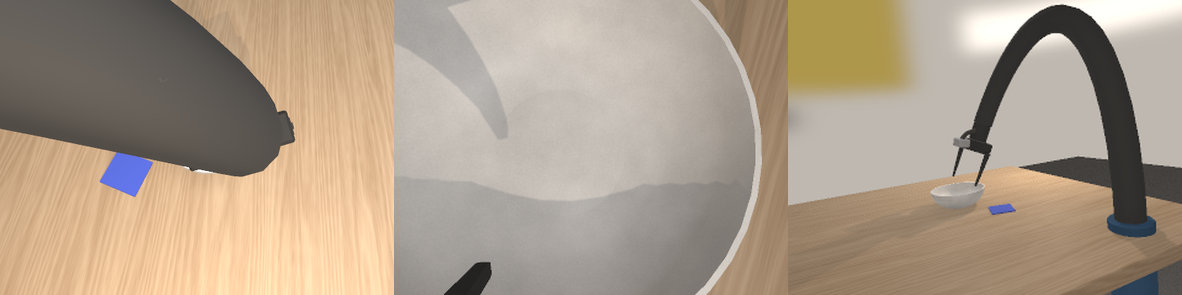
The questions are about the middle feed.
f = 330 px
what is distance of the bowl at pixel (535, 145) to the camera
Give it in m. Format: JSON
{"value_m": 0.173}
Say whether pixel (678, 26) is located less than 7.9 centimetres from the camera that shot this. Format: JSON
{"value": false}
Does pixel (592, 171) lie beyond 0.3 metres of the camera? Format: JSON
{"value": false}
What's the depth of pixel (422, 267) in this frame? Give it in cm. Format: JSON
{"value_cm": 13.4}
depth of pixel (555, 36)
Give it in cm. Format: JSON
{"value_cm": 17.4}
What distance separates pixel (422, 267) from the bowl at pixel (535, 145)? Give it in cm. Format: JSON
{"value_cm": 7.2}
